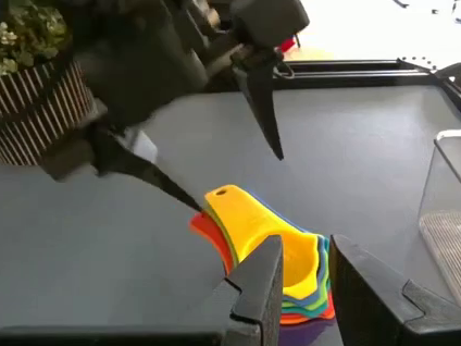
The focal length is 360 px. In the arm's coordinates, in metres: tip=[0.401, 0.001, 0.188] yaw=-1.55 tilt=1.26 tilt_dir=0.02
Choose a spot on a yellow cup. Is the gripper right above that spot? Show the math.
Yellow cup: at (298, 259)
Going straight down, the gripper lands: below the picture
Gap right in the picture ≈ 0.006 m
Gap up in the picture ≈ 0.096 m
Picture right, in the arm's axes = (cos(yaw), sin(yaw)) = (cos(-1.55), sin(-1.55)) = (0.021, -1.000)
Picture up, in the arm's axes = (-sin(yaw), cos(yaw)) = (1.000, 0.021)
Move = gap right · picture right + gap up · picture up = 0.006 · (0.021, -1.000) + 0.096 · (1.000, 0.021) = (0.096, -0.004) m
Goal = tip + move = (0.401, 0.001) + (0.096, -0.004) = (0.497, -0.003) m
Distance to move = √(0.096² + (-0.004)²) = 0.096 m
Lined up (within 0.02 m)? 0.096 ≥ 0.02, so no
